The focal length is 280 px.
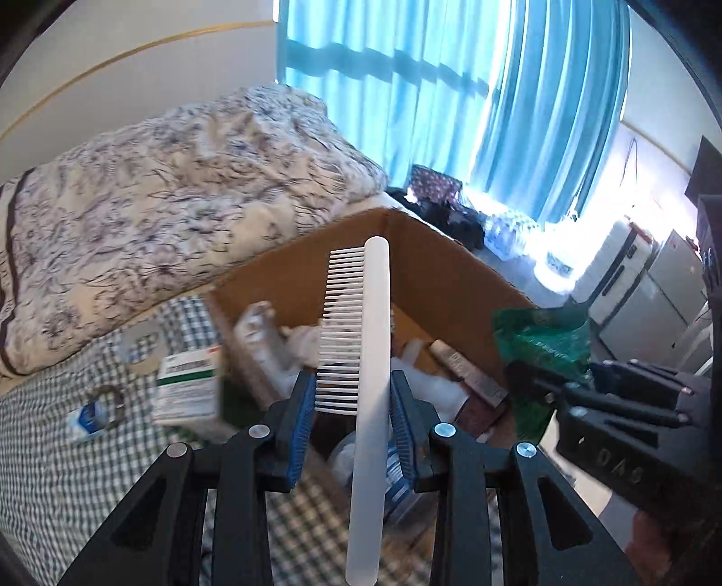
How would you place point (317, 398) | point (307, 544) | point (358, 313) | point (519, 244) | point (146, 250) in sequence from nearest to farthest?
1. point (317, 398)
2. point (358, 313)
3. point (307, 544)
4. point (146, 250)
5. point (519, 244)

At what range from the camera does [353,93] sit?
1.08 meters

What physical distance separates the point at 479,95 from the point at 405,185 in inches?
36.56

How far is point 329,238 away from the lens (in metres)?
0.29

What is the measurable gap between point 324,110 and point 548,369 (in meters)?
0.87

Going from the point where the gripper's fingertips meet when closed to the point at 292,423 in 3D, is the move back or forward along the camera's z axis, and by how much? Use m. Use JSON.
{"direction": "back", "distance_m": 0.051}

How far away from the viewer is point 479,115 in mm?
1503

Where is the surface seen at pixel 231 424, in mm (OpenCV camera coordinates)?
(-107, 104, 218)

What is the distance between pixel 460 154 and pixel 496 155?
0.30m

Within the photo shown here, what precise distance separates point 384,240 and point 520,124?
211.2cm

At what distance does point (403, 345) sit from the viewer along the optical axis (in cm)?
36.1

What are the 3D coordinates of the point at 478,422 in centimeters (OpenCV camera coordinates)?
(14.3, 12.8, 26.9)

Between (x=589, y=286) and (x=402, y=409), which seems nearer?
(x=402, y=409)

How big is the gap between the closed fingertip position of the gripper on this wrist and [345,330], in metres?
0.02

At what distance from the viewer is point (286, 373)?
27.7 centimetres

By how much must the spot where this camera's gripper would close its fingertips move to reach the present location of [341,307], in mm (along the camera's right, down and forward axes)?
(-5, -35, 11)

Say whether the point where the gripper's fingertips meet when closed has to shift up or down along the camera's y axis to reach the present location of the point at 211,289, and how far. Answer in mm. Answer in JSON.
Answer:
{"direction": "up", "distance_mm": 52}

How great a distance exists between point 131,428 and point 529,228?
195.2 cm

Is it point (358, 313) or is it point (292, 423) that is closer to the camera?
point (292, 423)

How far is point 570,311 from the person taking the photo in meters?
0.13

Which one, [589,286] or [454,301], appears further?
[589,286]

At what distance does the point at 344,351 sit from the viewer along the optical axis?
0.13 meters

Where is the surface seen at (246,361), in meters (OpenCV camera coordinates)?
(-0.089, 0.045, 0.222)

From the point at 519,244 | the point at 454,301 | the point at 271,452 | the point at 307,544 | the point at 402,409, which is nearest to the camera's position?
the point at 271,452

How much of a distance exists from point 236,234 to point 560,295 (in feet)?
5.71

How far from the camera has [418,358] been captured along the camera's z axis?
13.76 inches

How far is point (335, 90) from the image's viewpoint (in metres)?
1.04
